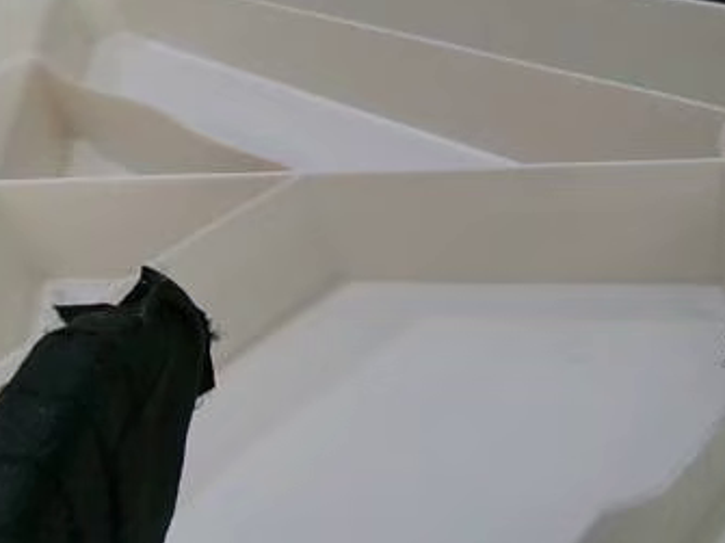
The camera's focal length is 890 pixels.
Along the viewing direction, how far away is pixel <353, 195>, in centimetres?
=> 22.1 cm
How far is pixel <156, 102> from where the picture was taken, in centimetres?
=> 34.0 cm
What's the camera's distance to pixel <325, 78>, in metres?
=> 0.316 m
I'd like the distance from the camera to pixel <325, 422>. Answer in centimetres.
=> 19.7 cm
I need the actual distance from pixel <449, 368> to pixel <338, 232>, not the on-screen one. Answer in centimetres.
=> 4.9 cm
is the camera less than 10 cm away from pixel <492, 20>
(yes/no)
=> no
